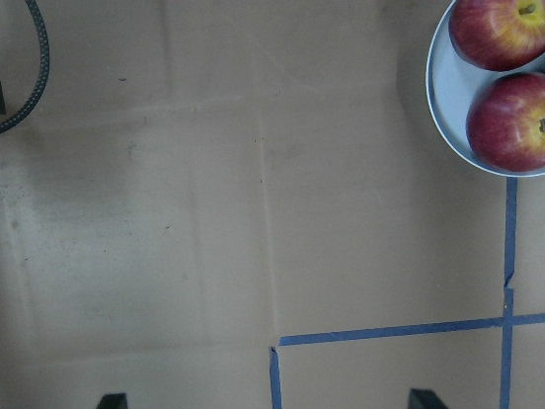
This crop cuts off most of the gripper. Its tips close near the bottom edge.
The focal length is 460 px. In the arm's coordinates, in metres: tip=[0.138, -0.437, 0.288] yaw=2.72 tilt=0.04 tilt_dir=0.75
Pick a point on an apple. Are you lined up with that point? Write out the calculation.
Apple: at (506, 114)
Spot straight below the gripper: (251, 254)
Error right in the picture: about 0.198 m
Error up in the picture: about 0.120 m
Picture right, in the arm's axes = (cos(yaw), sin(yaw)) = (cos(2.72), sin(2.72)) = (-0.912, 0.409)
Picture up, in the arm's axes = (-sin(yaw), cos(yaw)) = (-0.409, -0.912)
Move = error right * picture right + error up * picture up = 0.198 * (-0.912, 0.409) + 0.120 * (-0.409, -0.912) = (-0.230, -0.028) m
Target = tip + move = (0.138, -0.437) + (-0.230, -0.028) = (-0.092, -0.465) m
Distance to move = sqrt((-0.230)^2 + (-0.028)^2) = 0.232 m
Lined up (within 0.02 m)? 0.232 >= 0.02, so no
